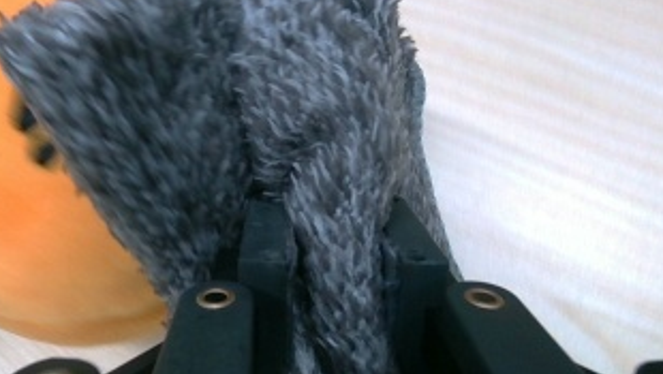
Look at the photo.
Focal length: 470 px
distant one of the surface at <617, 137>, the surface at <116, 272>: the surface at <617, 137>
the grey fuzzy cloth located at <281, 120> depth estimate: 8.1 centimeters
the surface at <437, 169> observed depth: 18.9 centimeters
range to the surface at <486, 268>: 17.3 centimeters
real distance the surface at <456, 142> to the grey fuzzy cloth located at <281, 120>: 12.8 centimeters
